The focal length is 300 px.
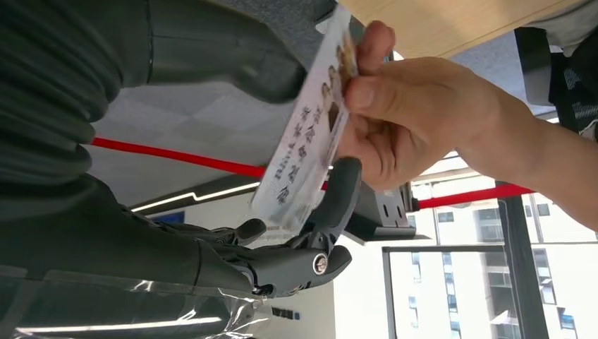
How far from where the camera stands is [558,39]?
0.706 m

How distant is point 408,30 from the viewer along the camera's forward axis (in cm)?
43.5

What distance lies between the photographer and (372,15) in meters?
0.400

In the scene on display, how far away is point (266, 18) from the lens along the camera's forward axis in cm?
144.6

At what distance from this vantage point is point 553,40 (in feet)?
2.333
